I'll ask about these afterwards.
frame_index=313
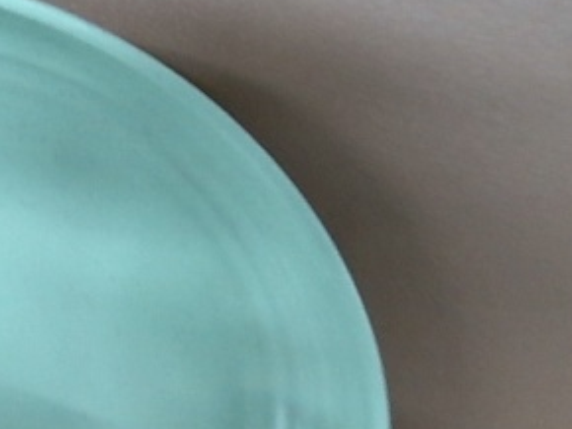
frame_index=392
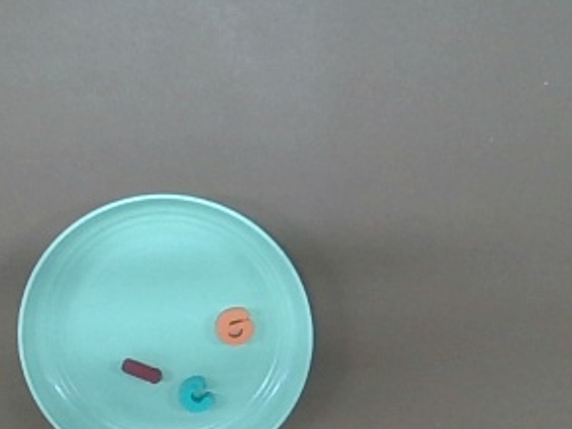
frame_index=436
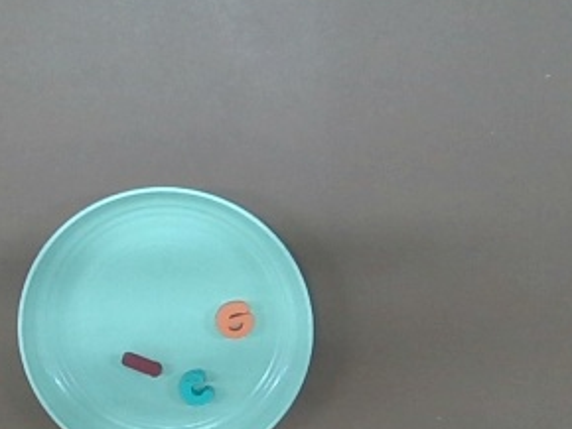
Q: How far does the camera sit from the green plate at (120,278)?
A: approx. 51.4 centimetres
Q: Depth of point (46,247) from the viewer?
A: approx. 48.6 centimetres
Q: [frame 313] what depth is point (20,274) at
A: approx. 16.3 centimetres
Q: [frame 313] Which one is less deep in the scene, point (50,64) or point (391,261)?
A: point (50,64)
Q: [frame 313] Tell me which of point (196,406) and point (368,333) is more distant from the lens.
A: point (196,406)
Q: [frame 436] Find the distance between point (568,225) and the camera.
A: approx. 54.6 centimetres
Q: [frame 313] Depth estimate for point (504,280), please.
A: approx. 17.7 centimetres
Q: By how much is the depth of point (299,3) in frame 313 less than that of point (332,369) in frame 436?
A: 38.7 centimetres
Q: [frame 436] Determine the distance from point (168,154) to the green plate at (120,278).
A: approx. 9.1 centimetres
